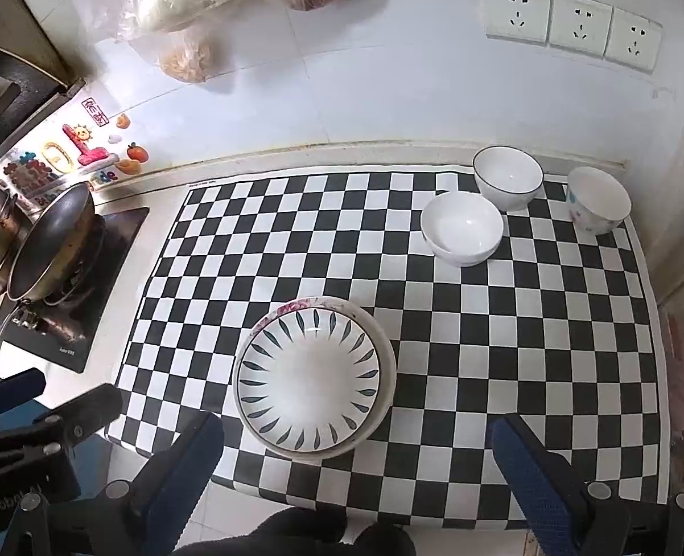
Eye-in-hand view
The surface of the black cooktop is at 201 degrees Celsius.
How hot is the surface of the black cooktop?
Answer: The cooktop surface is at 201 degrees Celsius.
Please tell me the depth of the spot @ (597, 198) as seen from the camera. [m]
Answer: 0.473
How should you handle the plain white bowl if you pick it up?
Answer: Gently by the rim, without squeezing hard
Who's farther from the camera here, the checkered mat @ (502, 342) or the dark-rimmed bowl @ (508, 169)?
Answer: dark-rimmed bowl
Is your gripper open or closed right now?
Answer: Open
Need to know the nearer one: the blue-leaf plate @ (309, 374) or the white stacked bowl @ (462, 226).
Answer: blue-leaf plate
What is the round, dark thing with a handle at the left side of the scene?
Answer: A frying pan
